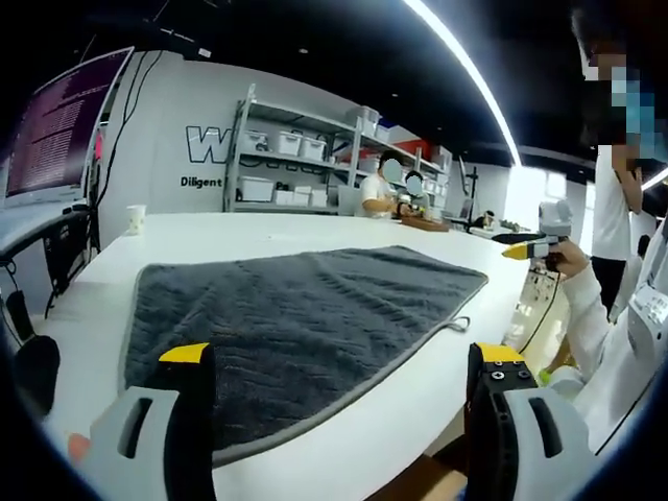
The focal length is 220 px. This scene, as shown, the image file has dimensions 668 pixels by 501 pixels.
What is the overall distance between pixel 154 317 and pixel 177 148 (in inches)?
106.56

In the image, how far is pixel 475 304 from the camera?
1.125 feet

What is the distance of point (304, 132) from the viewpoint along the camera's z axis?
9.418 ft

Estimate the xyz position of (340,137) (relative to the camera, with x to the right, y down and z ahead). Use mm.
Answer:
(46, -1780, 3184)

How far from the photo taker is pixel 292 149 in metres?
2.209

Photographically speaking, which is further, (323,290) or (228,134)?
(228,134)

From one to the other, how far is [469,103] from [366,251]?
12.546 feet

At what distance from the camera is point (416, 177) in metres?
2.385

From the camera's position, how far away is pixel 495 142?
3762 millimetres

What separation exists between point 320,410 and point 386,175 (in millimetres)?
2074

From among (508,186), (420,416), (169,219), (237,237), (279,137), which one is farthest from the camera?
(508,186)

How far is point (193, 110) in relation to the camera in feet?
6.024

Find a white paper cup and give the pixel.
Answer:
(136, 218)

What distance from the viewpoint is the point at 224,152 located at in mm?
2303

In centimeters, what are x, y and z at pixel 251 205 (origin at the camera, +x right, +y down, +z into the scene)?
(-95.0, -48.8, 225.6)

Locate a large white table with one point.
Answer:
(261, 232)

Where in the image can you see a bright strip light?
(469, 66)

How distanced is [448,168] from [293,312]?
18.876 ft

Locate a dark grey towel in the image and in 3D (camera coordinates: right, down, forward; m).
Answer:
[303,324], at (-0.039, 0.084, 0.237)

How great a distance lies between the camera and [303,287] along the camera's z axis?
1.087ft

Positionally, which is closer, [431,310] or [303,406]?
[303,406]

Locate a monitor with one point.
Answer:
[68,125]
